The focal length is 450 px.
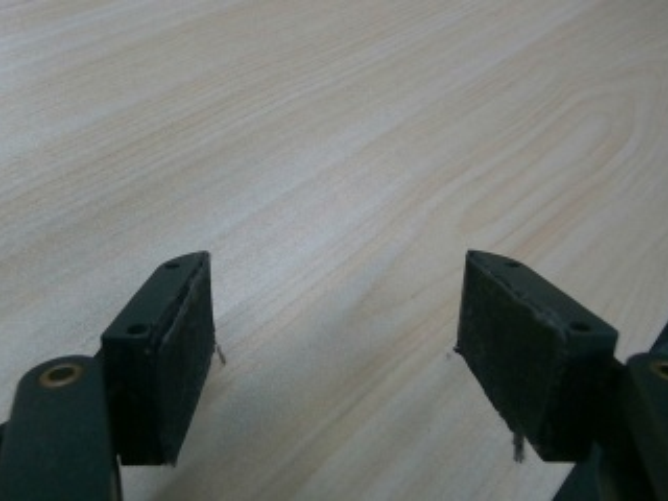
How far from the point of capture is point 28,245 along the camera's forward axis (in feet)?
0.372

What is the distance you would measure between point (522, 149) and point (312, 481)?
0.482ft

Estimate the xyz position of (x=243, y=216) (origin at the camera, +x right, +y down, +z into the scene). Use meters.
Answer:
(-0.028, -0.010, 0.135)

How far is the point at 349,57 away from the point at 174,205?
0.100 meters

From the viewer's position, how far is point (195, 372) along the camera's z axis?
8.1 cm

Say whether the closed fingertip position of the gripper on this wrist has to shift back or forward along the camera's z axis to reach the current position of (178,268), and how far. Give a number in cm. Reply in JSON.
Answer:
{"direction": "back", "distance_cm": 3.1}

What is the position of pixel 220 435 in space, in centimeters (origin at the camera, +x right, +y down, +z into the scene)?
(-2.7, 4.4, 10.5)

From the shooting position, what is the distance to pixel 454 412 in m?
0.125

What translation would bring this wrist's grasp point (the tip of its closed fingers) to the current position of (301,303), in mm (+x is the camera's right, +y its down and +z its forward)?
(-11, 7, 13)

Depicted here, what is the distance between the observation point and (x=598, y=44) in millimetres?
239

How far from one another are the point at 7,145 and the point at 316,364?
109mm

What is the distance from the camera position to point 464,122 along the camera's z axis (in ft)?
0.602

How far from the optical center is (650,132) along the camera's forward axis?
0.214 metres

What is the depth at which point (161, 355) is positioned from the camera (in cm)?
6.4

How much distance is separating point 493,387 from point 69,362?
0.074 m

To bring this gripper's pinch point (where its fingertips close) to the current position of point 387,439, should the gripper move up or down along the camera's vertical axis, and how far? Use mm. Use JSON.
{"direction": "down", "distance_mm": 41}

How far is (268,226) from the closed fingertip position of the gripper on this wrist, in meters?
0.034

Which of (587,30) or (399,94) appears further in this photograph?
(587,30)

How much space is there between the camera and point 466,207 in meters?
0.162

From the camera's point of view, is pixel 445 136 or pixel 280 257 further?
pixel 445 136

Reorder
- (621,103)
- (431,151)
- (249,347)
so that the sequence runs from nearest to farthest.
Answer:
(249,347) < (431,151) < (621,103)

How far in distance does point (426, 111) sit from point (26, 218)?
14.3 cm

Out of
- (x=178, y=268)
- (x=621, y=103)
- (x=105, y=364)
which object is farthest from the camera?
(x=621, y=103)

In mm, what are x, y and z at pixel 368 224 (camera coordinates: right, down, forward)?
(11, -8, 147)

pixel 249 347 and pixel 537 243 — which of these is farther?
pixel 537 243

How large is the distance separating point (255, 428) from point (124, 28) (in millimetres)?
146

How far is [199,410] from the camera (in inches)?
4.20
